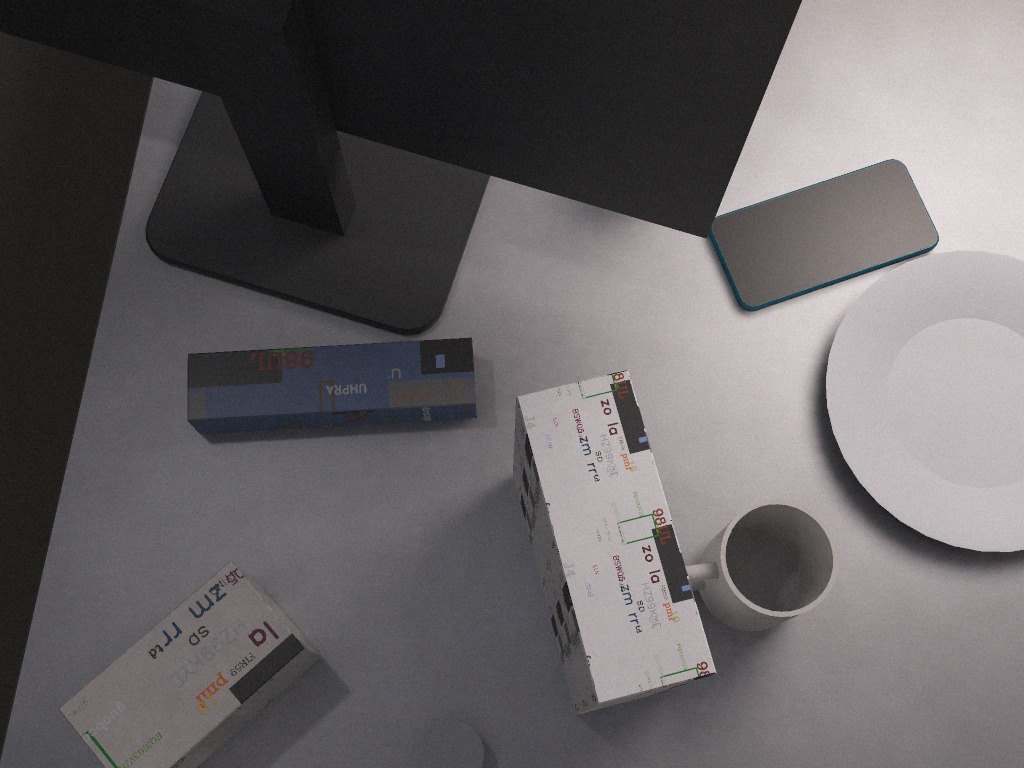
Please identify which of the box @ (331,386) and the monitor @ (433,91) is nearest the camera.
The monitor.
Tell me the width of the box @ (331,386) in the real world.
Around 2.1 inches.
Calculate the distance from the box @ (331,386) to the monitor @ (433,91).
Around 8.8 inches.
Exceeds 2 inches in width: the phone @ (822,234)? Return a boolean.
True
